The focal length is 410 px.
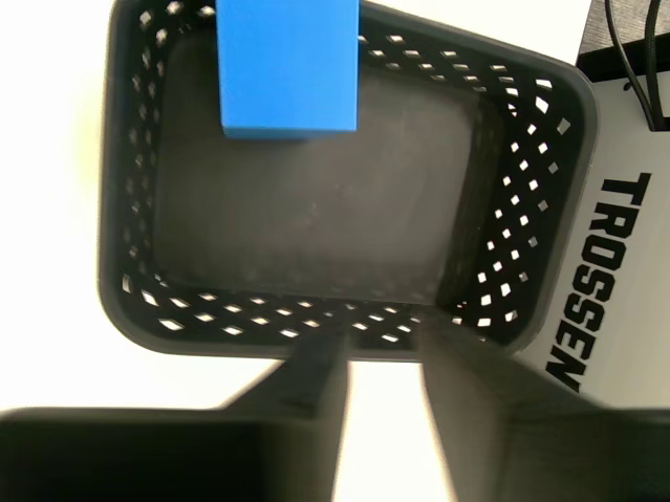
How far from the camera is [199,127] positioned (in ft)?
0.631

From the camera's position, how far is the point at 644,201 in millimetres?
452

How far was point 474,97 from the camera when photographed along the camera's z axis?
220 millimetres

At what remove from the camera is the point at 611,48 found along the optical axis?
0.503m

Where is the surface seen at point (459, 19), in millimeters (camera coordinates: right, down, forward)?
(64, -119, 209)

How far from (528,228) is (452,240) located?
0.043m

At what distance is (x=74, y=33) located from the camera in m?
0.173

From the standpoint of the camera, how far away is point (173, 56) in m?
0.181

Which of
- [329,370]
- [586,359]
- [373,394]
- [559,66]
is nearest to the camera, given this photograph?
[329,370]

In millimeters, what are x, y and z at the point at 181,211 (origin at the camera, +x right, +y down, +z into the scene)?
(-75, -20, 202)

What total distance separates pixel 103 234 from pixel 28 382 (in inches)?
5.11

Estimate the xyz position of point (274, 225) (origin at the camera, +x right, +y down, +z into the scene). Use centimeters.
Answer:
(-3.2, -1.3, 21.5)

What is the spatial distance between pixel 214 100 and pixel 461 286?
17.4cm

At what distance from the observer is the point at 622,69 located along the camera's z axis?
0.487 metres

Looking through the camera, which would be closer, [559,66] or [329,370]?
[329,370]

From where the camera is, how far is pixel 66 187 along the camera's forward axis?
7.47 inches

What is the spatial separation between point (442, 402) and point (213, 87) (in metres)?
0.169

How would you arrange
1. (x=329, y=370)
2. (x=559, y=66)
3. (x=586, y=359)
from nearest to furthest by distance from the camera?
(x=329, y=370)
(x=559, y=66)
(x=586, y=359)

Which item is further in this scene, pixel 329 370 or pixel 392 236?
pixel 392 236

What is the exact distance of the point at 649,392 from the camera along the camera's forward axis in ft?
1.402

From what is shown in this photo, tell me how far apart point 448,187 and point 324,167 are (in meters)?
0.072

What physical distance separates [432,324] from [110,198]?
11.6cm

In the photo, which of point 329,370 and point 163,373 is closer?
point 329,370
